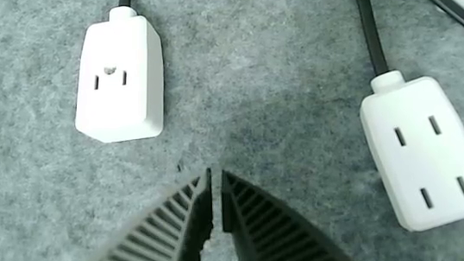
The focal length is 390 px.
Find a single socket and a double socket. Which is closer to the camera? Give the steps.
Single socket: pixel (119, 79), depth ≈ 15.3 cm
Double socket: pixel (424, 149), depth ≈ 13.0 cm
Depths: 13.0 < 15.3
Answer: double socket
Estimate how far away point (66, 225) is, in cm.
17.0
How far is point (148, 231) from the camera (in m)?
0.096
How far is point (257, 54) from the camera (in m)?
0.168
